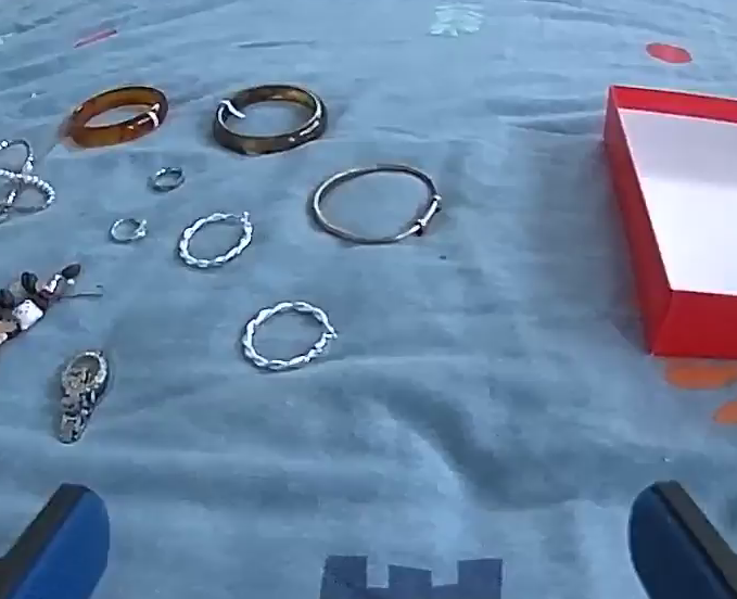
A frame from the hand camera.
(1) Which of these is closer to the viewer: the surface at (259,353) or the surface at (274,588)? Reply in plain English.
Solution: In the comparison between the surface at (259,353) and the surface at (274,588), the closer to the camera is the surface at (274,588).
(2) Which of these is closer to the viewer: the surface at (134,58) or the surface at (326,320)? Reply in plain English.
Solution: In the comparison between the surface at (134,58) and the surface at (326,320), the closer to the camera is the surface at (326,320).
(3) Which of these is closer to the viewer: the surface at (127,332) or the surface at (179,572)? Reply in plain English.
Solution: In the comparison between the surface at (127,332) and the surface at (179,572), the closer to the camera is the surface at (179,572).
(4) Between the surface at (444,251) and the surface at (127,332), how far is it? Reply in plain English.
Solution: Going straight from the surface at (127,332) to the surface at (444,251) covers 0.158 meters.
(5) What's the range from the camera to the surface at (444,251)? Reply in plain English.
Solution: The surface at (444,251) lies at roughly 0.324 meters from the camera.
